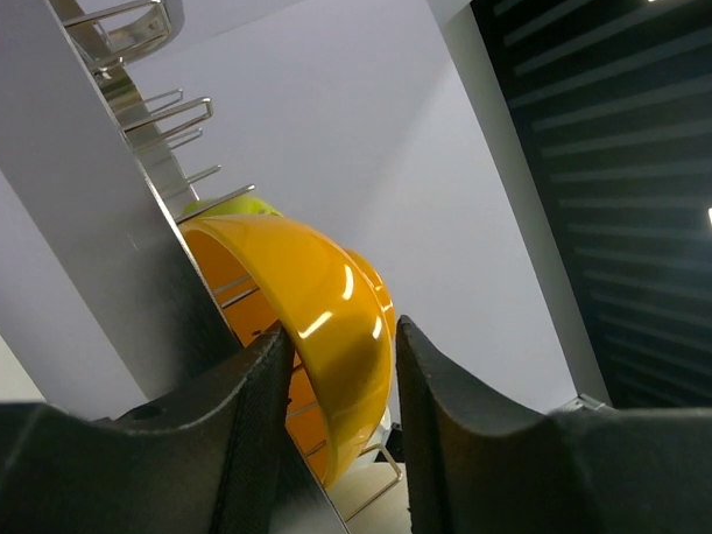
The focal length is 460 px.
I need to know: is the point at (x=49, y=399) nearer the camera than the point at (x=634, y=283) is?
Yes.
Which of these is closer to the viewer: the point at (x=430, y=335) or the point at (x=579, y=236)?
The point at (x=430, y=335) is the nearer one.
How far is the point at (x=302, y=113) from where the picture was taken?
86 cm from the camera.
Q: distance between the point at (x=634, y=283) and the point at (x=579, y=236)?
Close to 41 cm.
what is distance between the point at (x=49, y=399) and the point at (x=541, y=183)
~271 cm
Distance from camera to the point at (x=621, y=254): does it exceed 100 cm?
Yes.
